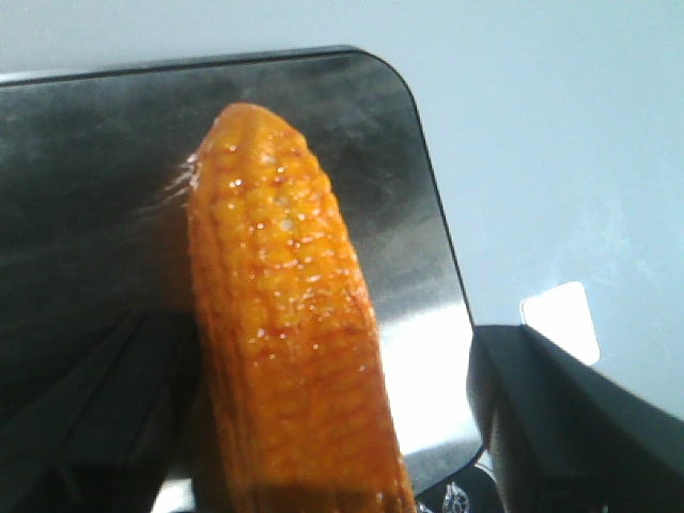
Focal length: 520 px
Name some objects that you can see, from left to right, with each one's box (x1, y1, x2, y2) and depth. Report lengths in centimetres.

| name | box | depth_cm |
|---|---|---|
| black metal tray | [0, 48, 481, 491] | 12.9 |
| orange corn cob | [189, 104, 415, 513] | 10.8 |

